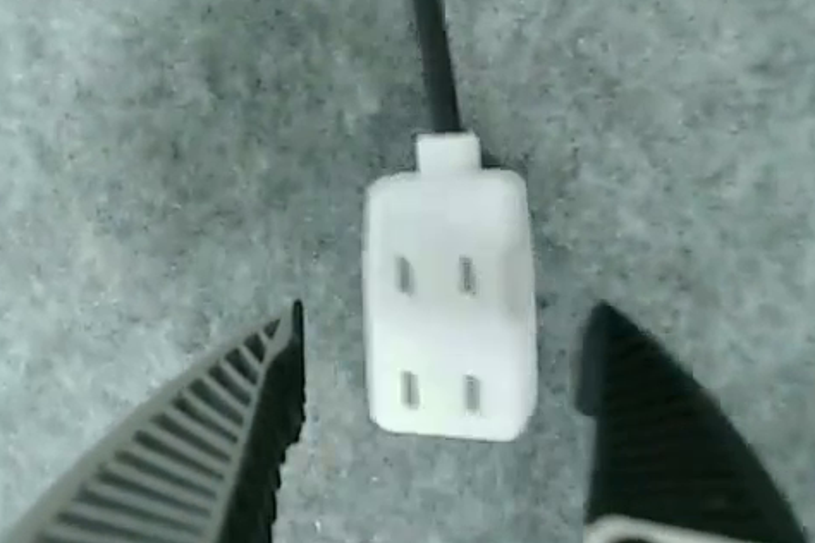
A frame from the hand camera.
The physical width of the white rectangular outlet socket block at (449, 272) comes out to 0.032 metres.
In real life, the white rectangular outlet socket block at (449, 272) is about 0.056 metres long.
